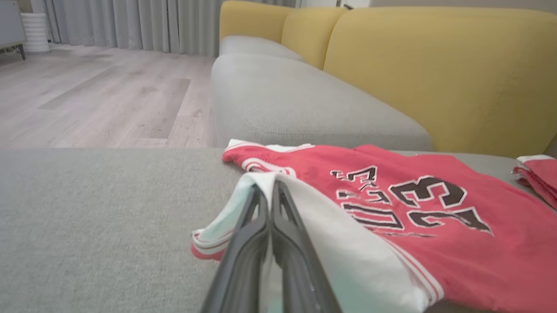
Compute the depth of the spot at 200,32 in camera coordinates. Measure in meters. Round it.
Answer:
about 3.18 m
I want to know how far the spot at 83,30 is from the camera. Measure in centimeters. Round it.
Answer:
about 285 cm
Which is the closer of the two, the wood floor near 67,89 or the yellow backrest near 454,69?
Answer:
the yellow backrest
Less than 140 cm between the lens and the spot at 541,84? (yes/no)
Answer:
yes
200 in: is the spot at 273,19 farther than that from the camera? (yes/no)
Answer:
no
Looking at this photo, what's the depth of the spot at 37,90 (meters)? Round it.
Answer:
about 1.46 m
